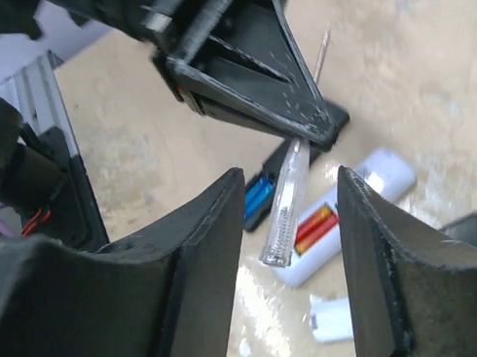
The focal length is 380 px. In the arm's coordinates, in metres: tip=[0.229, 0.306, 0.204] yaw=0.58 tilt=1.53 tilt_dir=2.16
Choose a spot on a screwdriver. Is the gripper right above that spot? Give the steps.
Screwdriver: pixel (290, 189)
Spot straight below the gripper: (366, 295)
Error right in the image ≈ -0.009 m
Error up in the image ≈ 0.010 m
Image right, in the arm's axes = (cos(yaw), sin(yaw)) = (cos(0.58), sin(0.58)) = (0.836, 0.548)
Image up, in the arm's axes = (-sin(yaw), cos(yaw)) = (-0.548, 0.836)
Move = error right × image right + error up × image up = -0.009 × (0.836, 0.548) + 0.010 × (-0.548, 0.836) = (-0.013, 0.003) m
Goal = tip + move = (0.229, 0.306) + (-0.013, 0.003) = (0.216, 0.309) m
Length of the move = √((-0.013)² + 0.003²) = 0.013 m
Lined up (within 0.02 m)? 0.013 < 0.02, so yes
